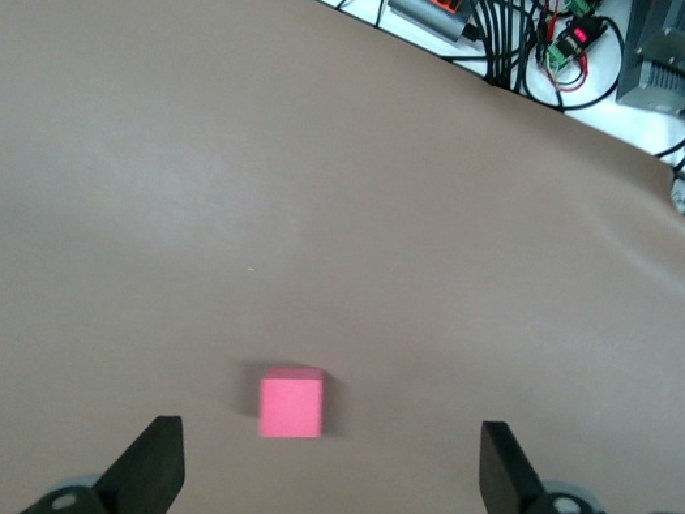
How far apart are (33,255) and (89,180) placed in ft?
0.339

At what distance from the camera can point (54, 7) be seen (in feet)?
1.929

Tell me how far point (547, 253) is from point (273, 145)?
13.38 inches

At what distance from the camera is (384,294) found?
57.5cm

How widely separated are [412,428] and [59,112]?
21.17 inches

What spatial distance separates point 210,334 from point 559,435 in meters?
0.414

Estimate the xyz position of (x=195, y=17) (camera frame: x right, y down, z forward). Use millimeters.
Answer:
(-170, -276, 587)

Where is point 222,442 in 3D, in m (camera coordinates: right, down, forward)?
(-0.134, 0.208, 0.569)

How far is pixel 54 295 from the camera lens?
575 millimetres

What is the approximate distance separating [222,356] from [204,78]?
1.041 ft

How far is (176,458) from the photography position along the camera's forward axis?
14.9cm

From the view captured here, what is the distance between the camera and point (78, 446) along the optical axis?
1.864 feet

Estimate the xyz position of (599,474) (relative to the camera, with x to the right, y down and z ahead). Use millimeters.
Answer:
(297, 251, 568)

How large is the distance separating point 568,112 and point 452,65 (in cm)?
15.0

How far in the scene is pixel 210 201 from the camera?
579 mm

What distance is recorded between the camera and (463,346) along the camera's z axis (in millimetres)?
573

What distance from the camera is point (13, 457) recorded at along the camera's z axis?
568 millimetres

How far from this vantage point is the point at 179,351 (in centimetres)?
57.3
